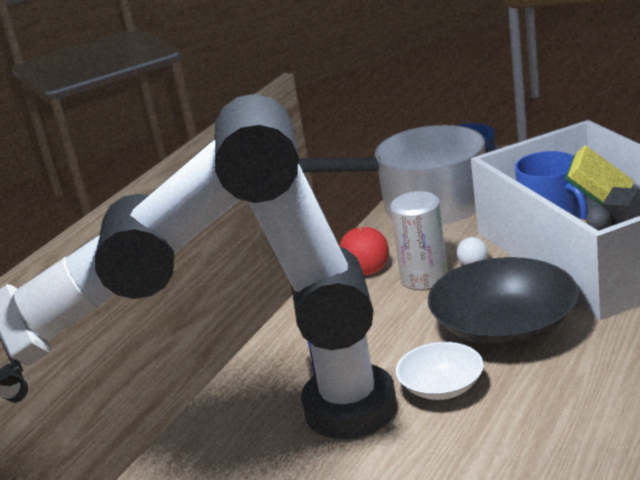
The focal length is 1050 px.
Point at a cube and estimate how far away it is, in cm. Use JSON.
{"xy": [622, 204], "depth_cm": 135.1}
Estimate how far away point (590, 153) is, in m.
1.432
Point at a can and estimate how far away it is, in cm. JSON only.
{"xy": [419, 239], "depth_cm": 140.3}
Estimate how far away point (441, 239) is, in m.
1.422
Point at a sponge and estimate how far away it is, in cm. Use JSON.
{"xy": [595, 175], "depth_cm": 141.1}
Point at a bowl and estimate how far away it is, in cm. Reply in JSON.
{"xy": [439, 370], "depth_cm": 126.5}
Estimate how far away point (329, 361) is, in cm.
116.0
